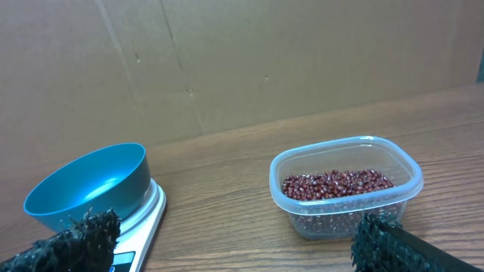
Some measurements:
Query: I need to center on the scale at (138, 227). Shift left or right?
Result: left
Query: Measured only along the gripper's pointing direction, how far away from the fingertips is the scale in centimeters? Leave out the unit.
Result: 19.0
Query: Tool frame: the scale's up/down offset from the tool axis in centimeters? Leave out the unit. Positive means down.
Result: 19.3
